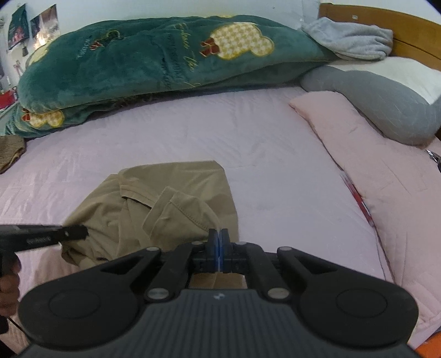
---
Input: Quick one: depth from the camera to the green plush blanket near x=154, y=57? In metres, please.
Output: 0.582
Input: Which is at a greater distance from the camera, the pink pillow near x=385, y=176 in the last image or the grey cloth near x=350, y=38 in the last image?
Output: grey cloth
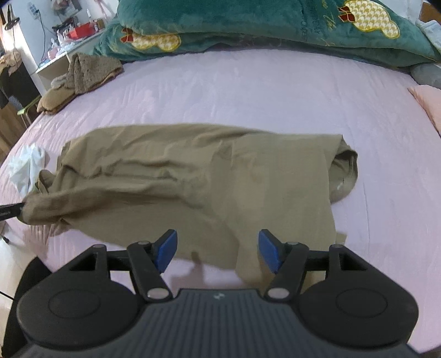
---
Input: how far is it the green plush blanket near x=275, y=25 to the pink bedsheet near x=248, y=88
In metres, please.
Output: 0.325
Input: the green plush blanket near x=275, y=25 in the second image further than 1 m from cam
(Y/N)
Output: N.
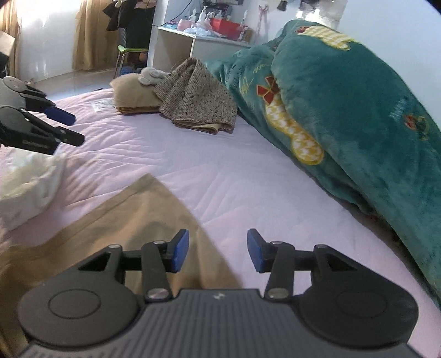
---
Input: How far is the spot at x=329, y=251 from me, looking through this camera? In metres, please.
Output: 0.079
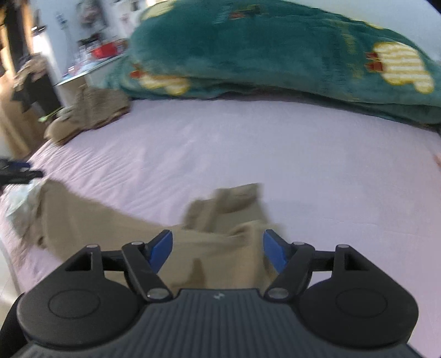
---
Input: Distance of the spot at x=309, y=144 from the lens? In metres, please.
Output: 0.437
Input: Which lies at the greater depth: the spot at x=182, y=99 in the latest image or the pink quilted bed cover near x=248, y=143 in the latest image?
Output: spot at x=182, y=99 in the latest image
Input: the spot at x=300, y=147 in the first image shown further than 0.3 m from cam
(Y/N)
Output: Y.
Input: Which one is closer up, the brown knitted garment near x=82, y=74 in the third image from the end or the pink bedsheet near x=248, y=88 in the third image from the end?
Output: pink bedsheet
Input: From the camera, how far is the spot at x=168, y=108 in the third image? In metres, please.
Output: 0.512
